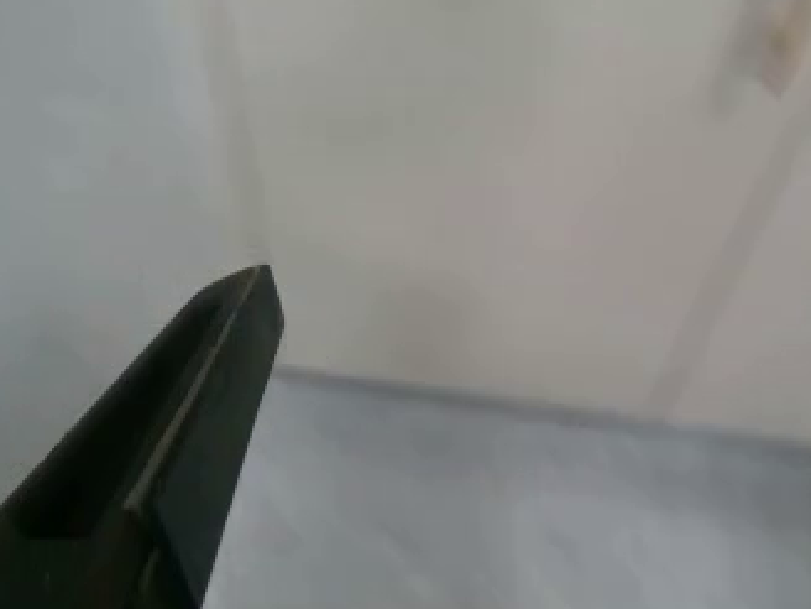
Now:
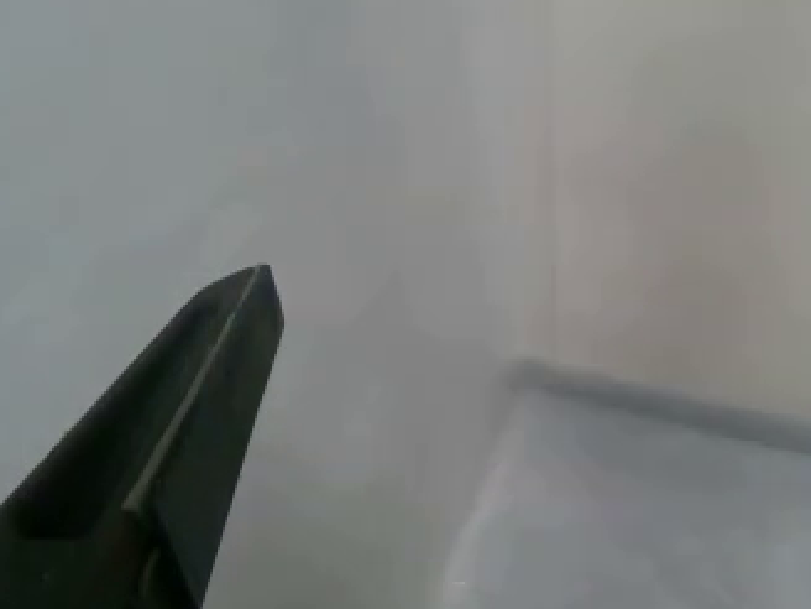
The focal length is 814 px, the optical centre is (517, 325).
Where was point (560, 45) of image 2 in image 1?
[292, 70]
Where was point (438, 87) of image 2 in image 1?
[158, 118]
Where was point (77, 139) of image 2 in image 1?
out of view
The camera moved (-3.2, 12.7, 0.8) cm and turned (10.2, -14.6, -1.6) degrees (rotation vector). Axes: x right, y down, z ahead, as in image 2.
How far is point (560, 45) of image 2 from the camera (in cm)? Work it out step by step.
Same point in image 1: (292, 70)
Lens distortion: small
With the camera's turn undone = (292, 70) rotated by (-10.2, 14.6, 1.6) degrees = (514, 226)
Parallax in y = 226 − 45 = 181 px
Pixels from centre = 226 − 325 = -99 px
Depth = (focal length × move down − pixels from centre × move ahead) / parallax = (814 × 12.7 − (-99) × 0.8) / 181 = (10337.8 − (-79.2)) / 181 = 10417 / 181 = 57.6 cm
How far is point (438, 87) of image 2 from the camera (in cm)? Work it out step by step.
Same point in image 1: (158, 118)
Lens distortion: small
With the camera's turn undone = (158, 118) rotated by (-10.2, 14.6, 1.6) degrees = (395, 271)
Parallax in y = 271 − 87 = 184 px
Pixels from centre = 271 − 325 = -54 px
Depth = (focal length × move down − pixels from centre × move ahead) / parallax = (814 × 12.7 − (-54) × 0.8) / 184 = (10337.8 − (-43.2)) / 184 = 10381 / 184 = 56.4 cm
